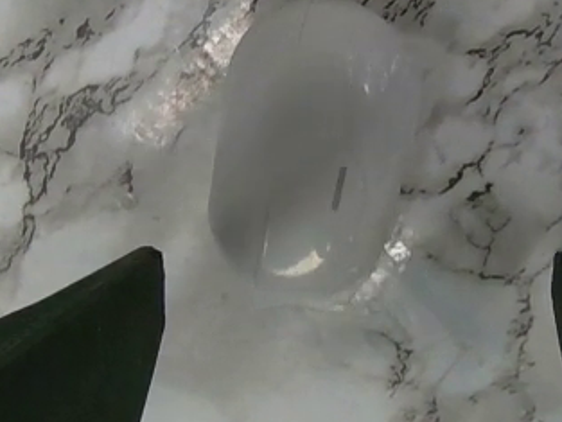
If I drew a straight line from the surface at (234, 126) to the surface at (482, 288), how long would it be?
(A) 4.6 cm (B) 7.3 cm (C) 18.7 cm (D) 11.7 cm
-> B
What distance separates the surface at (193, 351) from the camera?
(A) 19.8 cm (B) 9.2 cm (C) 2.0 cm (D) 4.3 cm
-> A
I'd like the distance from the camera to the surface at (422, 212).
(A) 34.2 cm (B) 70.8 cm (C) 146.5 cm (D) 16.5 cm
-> D
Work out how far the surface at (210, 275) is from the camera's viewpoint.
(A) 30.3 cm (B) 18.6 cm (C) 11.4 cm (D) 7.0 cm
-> B
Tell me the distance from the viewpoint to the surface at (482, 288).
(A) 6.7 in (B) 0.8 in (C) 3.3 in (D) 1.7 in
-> A
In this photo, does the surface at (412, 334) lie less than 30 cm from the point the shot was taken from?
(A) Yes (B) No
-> A
